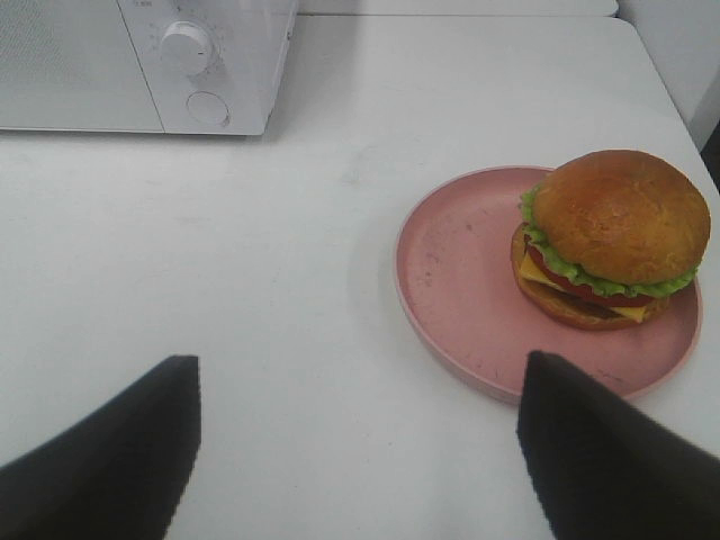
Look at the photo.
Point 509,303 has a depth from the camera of 40.9 cm.
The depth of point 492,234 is 45.3 cm.
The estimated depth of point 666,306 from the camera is 38.4 cm.
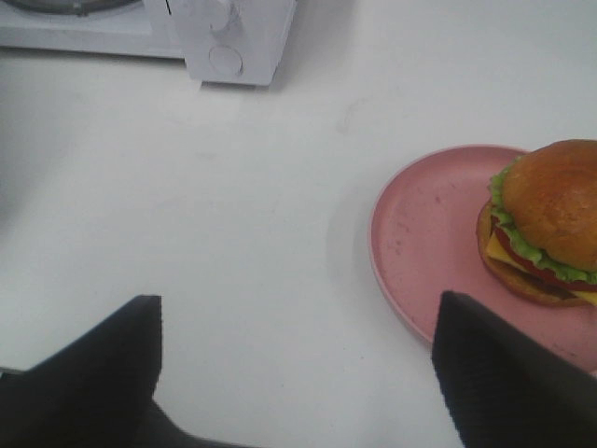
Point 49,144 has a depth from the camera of 49.7 cm.
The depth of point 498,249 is 33.8 cm.
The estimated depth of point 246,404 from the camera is 33.3 cm.
